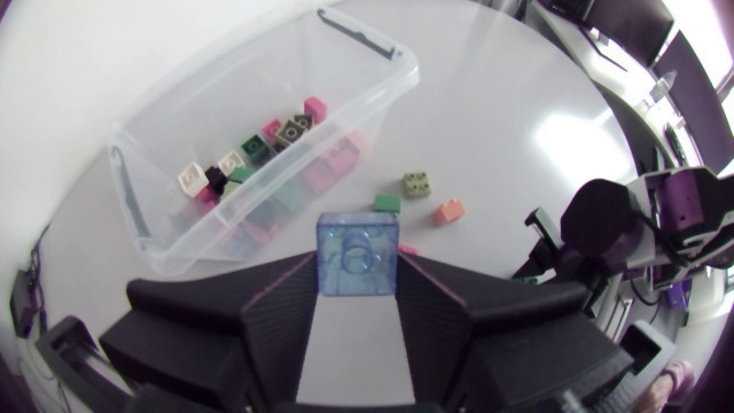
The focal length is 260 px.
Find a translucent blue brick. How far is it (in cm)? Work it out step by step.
Position in the image: (358, 255)
Edge pixels: (317, 254), (396, 254)
Size in the image = 396 - 317 = 79 px
True size ≈ 2.9 cm
Depth = focal length * true size / size in the image = 260 * 2.9 / 79 = 9.5 cm
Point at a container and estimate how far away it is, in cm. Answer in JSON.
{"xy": [379, 52], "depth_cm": 24.2}
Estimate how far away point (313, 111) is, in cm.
36.3
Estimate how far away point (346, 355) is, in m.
0.264
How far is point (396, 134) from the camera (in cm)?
38.8
